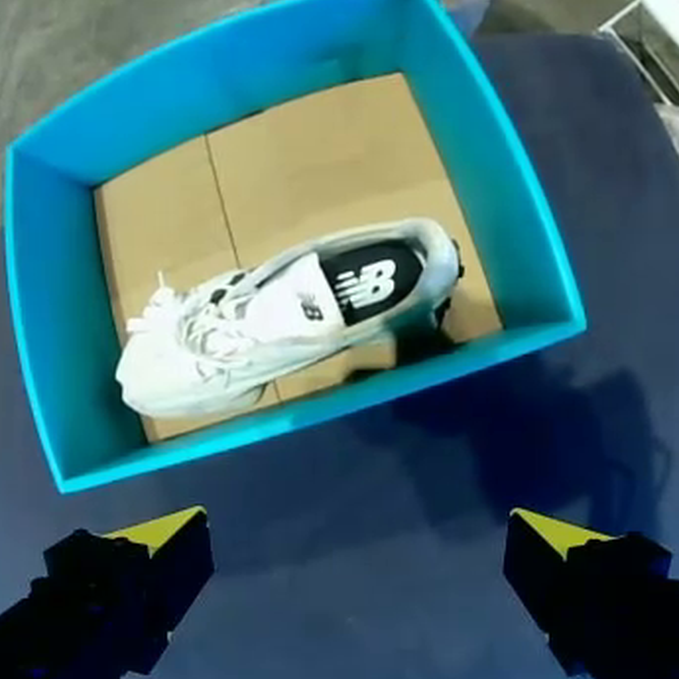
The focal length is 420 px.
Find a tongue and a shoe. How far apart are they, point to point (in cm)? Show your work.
Tongue: at (296, 304), depth ≈ 26.2 cm
Shoe: at (203, 349), depth ≈ 27.3 cm
Offset across the image ≈ 7.3 cm
Depth offset = 27.3 − 26.2 = 1.1 cm
Straight-line distance = √(offset across the image² + depth offset²) = √(7.3² + 1.1²) = 7.4 cm
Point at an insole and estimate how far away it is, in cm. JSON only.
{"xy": [369, 276], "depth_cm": 31.3}
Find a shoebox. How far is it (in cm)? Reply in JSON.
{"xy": [260, 156], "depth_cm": 35.5}
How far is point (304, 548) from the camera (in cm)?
37.0
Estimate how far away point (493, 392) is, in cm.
36.2
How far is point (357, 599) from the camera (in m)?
0.371
